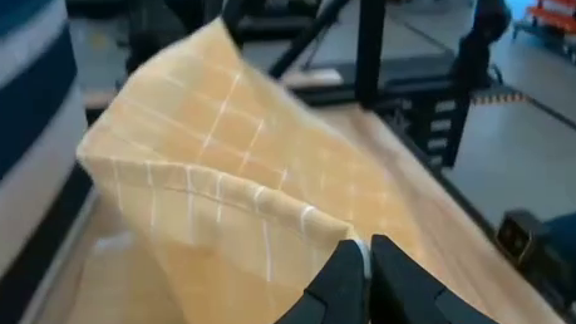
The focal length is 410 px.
camera range to the spot at pixel [409, 172] ... 58.1 cm
dist the spot at pixel [134, 68] to the spot at pixel [409, 172] ... 44.3 cm
the spot at pixel [511, 74] observed depth ... 317.9 cm
measured depth of the spot at pixel [530, 75] ... 317.4 cm
viewer distance to the spot at pixel [85, 288] ... 41.7 cm
